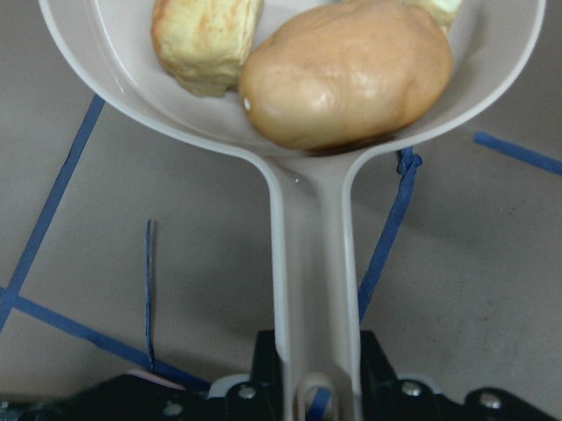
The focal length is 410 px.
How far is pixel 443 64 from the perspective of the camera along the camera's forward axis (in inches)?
8.41

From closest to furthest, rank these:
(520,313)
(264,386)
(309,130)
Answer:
(264,386)
(309,130)
(520,313)

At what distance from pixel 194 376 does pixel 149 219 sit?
116 millimetres

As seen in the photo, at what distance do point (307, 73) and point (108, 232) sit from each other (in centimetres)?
18.8

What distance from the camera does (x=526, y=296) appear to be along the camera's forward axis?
0.916 ft

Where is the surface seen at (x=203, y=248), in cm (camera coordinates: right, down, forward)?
(-5.7, 2.6, 29.3)

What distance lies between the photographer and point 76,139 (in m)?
0.306

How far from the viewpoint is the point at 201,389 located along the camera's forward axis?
0.924ft

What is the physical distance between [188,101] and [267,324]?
15.8 centimetres

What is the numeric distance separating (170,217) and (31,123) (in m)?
0.132

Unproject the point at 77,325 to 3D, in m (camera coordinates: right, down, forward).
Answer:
(-0.147, 0.081, 0.291)

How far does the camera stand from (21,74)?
1.027 ft

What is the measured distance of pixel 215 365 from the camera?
284mm

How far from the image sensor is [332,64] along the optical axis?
8.04 inches

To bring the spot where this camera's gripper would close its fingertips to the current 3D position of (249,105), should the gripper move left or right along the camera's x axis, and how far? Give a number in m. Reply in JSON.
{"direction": "left", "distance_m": 0.030}

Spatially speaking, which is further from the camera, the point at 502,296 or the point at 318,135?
the point at 502,296

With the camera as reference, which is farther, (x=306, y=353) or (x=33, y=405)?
(x=33, y=405)

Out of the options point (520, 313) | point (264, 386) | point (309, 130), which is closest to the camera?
point (264, 386)

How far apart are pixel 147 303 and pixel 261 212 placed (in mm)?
103

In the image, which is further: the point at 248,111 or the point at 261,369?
the point at 248,111

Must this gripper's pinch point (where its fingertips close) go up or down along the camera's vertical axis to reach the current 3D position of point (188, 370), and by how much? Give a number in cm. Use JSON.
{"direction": "down", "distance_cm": 5.3}

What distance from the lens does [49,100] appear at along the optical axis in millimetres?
310

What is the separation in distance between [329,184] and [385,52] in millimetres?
94

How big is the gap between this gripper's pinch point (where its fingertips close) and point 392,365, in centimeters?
14.2

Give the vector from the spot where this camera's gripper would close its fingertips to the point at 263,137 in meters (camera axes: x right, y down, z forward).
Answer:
(-0.023, -0.098, 0.062)

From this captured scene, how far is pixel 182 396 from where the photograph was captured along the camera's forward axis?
0.356ft

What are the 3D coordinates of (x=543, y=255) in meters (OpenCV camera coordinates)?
(0.181, 0.030, 0.282)
